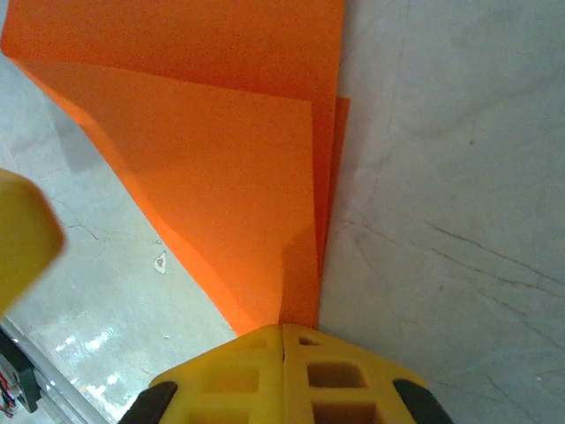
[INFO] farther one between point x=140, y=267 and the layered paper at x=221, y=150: point x=140, y=267
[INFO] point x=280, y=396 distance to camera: 6 centimeters
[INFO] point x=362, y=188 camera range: 7 centimeters
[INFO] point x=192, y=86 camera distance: 8 centimeters
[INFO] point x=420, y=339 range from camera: 7 centimeters
